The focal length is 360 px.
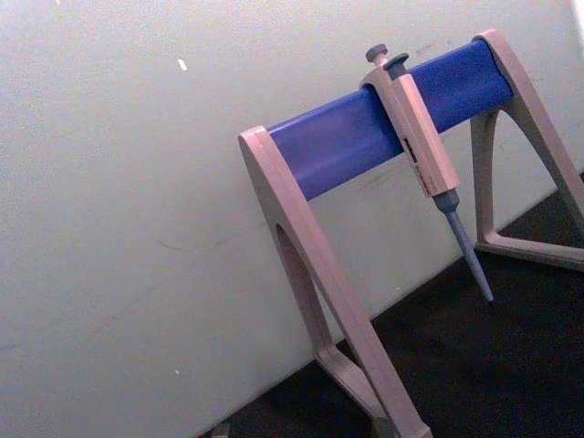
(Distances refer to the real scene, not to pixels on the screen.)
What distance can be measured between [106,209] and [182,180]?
76 millimetres

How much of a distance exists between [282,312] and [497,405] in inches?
9.05

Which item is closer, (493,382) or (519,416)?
(519,416)

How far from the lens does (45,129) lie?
319 millimetres

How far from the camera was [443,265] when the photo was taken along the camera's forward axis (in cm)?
46.7

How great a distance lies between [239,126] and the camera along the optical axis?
1.227 feet

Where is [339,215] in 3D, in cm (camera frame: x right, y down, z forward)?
(5.4, 0.3, 41.7)

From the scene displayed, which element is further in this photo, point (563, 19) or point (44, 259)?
point (563, 19)

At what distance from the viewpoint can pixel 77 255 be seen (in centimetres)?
33.8

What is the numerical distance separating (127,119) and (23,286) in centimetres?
18.0

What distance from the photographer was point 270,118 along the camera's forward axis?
0.38m

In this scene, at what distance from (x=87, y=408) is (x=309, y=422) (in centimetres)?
22.6

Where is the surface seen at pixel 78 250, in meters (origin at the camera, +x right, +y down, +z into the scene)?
(-0.204, 0.035, 0.338)

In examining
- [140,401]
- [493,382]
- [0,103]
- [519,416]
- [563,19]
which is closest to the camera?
[519,416]

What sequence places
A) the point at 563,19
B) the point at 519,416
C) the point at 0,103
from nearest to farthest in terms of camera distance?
the point at 519,416 < the point at 0,103 < the point at 563,19

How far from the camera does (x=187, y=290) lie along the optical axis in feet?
1.23

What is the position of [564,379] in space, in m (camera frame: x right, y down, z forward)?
(0.181, 0.111, 0.238)

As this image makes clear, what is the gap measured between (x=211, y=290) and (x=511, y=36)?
19.68 inches

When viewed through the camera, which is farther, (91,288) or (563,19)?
(563,19)

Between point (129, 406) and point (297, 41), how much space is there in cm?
42.2

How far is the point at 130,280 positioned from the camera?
0.36 metres

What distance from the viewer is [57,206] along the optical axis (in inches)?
12.95

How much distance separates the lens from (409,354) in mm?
316
